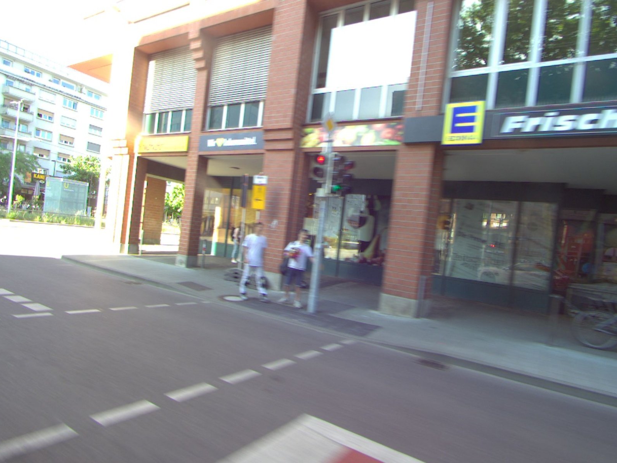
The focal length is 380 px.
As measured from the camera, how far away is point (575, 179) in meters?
10.00

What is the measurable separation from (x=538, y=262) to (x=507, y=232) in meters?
1.13

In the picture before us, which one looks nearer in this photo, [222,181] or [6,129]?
[222,181]

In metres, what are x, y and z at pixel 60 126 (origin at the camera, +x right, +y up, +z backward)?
(-38.54, 15.66, -58.56)

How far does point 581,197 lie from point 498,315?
447cm

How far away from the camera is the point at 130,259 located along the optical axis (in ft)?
42.9

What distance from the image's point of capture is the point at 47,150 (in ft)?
188

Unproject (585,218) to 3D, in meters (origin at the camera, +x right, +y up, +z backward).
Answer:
(7.89, 0.34, -11.08)

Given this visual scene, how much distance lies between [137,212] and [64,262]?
11.2 ft

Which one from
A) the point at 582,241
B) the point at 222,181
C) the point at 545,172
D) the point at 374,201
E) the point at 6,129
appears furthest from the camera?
the point at 6,129

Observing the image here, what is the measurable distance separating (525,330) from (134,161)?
44.7 feet

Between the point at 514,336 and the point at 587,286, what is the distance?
4.51 meters

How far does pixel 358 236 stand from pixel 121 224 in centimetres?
886

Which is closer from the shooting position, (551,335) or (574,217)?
(551,335)

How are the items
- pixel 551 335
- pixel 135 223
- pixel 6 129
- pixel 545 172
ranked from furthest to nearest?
pixel 6 129
pixel 135 223
pixel 545 172
pixel 551 335

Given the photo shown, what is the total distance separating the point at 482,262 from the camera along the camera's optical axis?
37.8 feet

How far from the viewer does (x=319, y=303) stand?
9.29 metres

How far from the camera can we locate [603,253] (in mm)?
11582

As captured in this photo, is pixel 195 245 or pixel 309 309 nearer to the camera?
pixel 309 309

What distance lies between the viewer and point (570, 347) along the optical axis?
720cm

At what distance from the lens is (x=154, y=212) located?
781 inches

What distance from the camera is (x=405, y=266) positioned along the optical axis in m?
8.49

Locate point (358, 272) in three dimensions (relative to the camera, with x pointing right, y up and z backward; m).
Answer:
(1.76, -1.41, -13.56)
